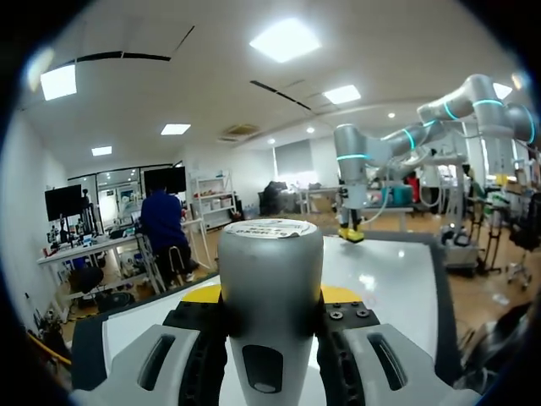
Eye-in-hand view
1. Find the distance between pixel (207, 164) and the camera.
It's roughly 4.89m from the lens.
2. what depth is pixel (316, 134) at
About 4.91m.
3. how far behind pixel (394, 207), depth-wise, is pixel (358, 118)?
Roughly 2.38m.
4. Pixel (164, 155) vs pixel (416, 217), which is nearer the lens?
I'd say pixel (416, 217).
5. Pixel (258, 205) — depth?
Its depth is about 6.03m.
